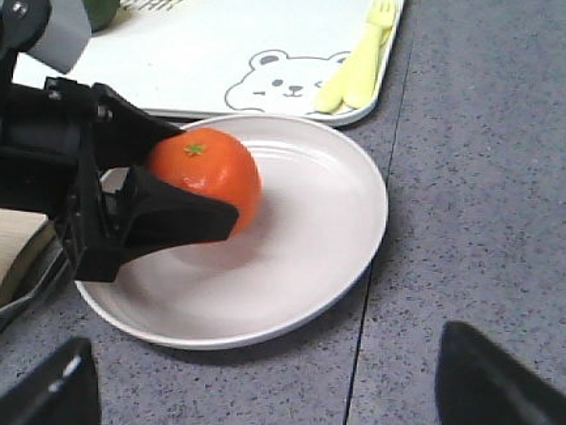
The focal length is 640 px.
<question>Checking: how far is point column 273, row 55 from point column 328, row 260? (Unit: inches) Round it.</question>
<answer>10 in</answer>
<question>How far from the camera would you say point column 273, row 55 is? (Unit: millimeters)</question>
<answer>567 mm</answer>
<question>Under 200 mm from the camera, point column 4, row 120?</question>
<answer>no</answer>
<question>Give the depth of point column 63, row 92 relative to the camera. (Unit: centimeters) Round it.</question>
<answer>31 cm</answer>
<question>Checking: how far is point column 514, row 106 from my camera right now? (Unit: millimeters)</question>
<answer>477 mm</answer>
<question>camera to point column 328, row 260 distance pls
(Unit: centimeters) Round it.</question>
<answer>38 cm</answer>
